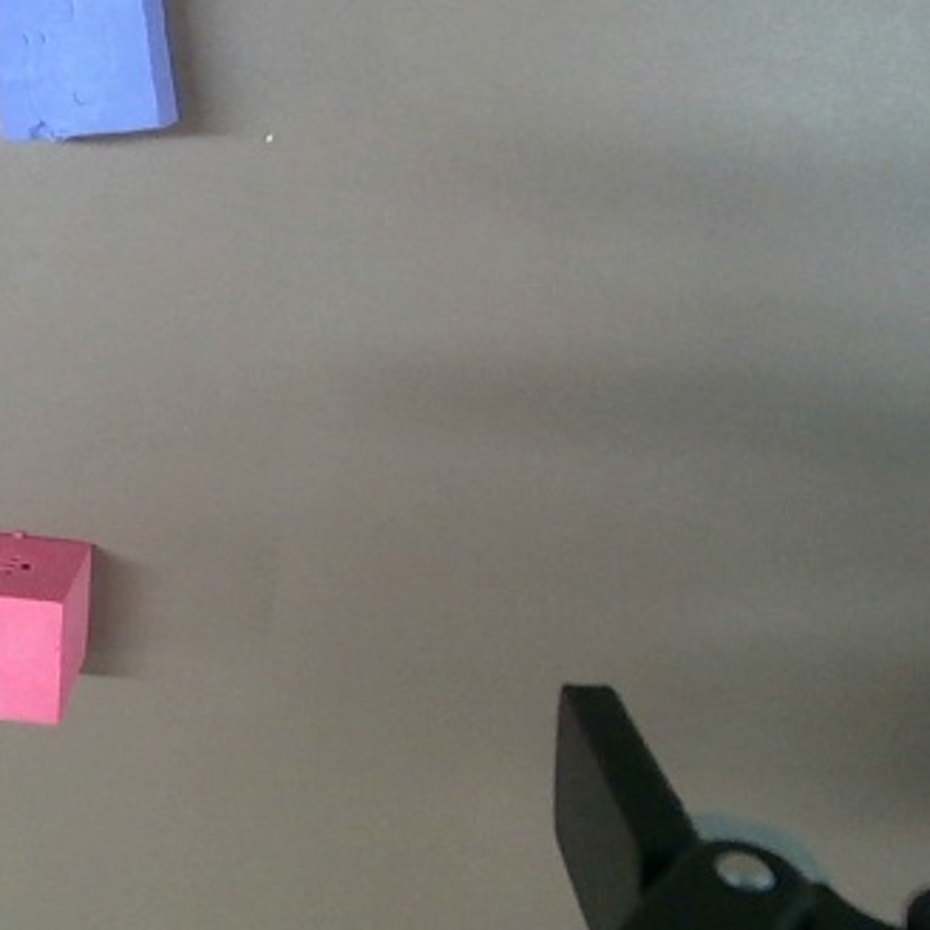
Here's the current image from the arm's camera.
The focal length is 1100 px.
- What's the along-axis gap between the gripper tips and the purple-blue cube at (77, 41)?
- Around 10.2 in
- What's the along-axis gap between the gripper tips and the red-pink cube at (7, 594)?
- Around 11.7 in
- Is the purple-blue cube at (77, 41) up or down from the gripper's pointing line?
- Up
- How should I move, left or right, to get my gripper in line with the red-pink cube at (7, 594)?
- Left
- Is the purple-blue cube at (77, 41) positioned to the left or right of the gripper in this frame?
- Left
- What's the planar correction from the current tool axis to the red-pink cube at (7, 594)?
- 4.6 in to the left / 3.0 in down
